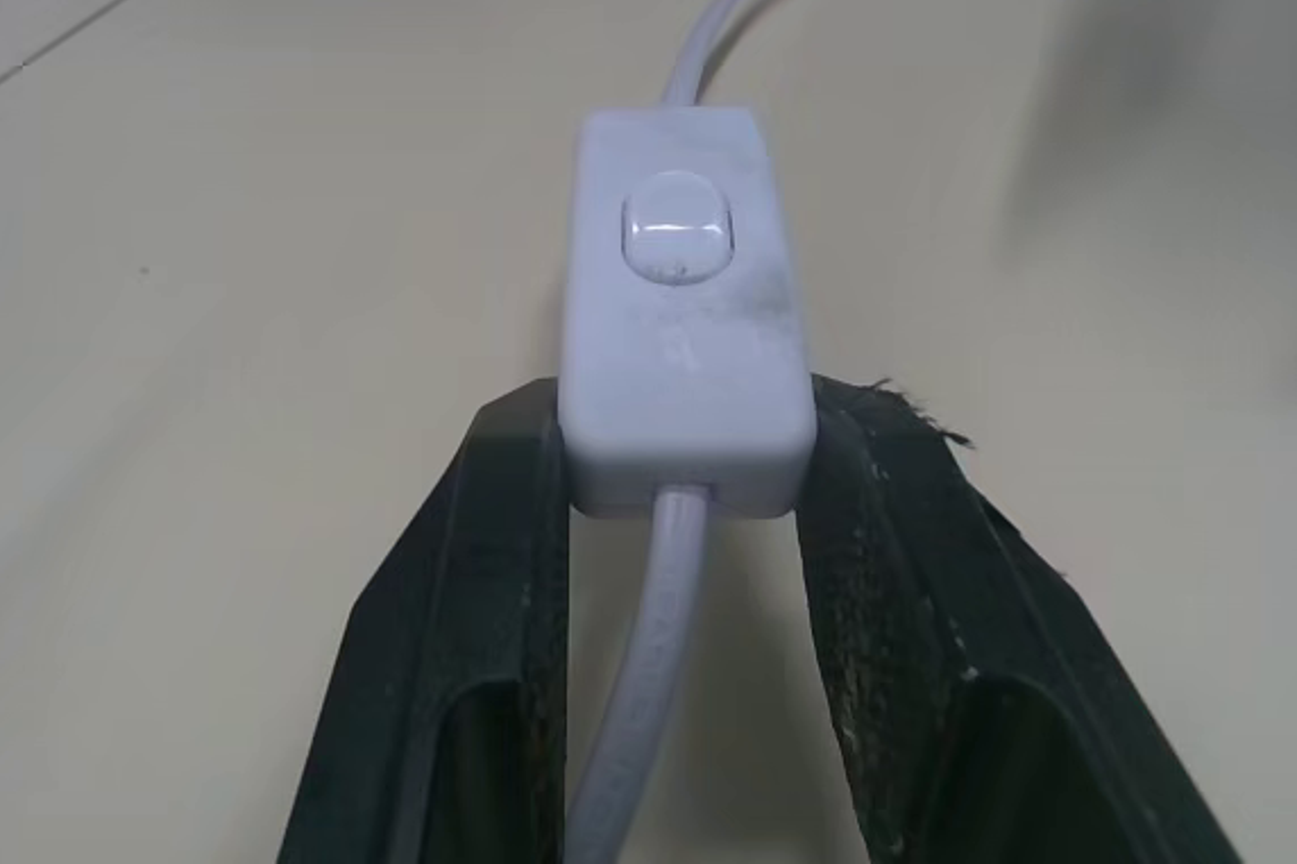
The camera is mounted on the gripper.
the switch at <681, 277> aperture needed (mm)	12
